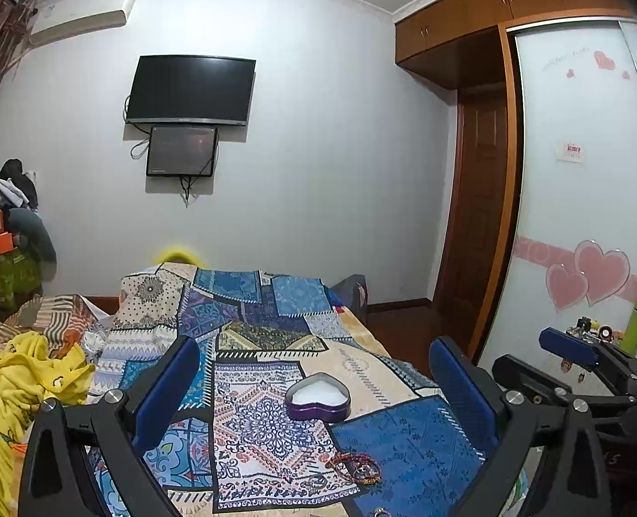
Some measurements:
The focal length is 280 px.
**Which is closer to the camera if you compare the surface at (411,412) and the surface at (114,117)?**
surface at (411,412)

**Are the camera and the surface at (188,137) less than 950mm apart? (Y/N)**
N

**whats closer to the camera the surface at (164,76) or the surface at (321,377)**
surface at (321,377)

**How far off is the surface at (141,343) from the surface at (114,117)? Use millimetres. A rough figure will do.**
1404

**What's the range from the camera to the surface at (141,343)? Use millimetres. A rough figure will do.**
583

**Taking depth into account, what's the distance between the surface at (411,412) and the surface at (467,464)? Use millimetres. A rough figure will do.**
133

